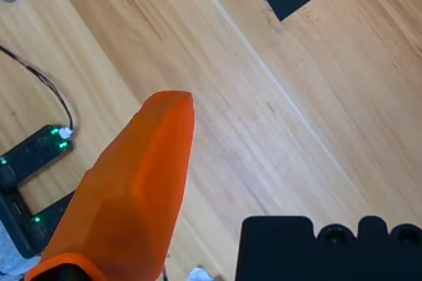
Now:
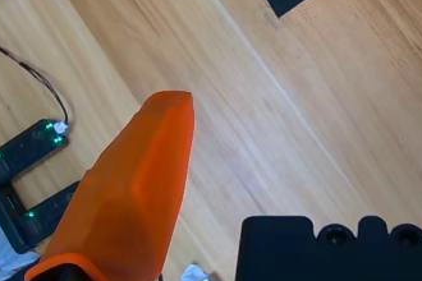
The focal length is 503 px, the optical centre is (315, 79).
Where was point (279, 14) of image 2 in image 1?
[281, 18]
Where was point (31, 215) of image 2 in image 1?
[37, 220]
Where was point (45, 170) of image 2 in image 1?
[51, 175]
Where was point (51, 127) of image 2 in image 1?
[56, 132]
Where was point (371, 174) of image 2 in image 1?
[374, 175]
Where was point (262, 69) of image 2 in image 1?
[265, 72]
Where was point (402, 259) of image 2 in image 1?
on the gripper
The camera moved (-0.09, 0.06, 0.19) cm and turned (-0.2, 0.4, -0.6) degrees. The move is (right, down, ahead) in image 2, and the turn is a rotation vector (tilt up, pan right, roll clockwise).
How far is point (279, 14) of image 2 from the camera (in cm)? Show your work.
Same point in image 1: (281, 18)
Lens distortion: small
Corrected for the turn = (281, 18) rotated by (0.2, -0.4, 0.6) degrees = (278, 16)
Parallax in y = 16 - 14 = 2 px, too small to triangulate
Estimated depth ≈ 36.6 cm
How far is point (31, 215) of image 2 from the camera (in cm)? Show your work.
Same point in image 1: (37, 220)
Lens distortion: small
Corrected for the turn = (37, 220) rotated by (0.2, -0.4, 0.6) degrees = (31, 216)
Parallax in y = 216 - 215 = 1 px, too small to triangulate
Estimated depth ≈ 35.1 cm
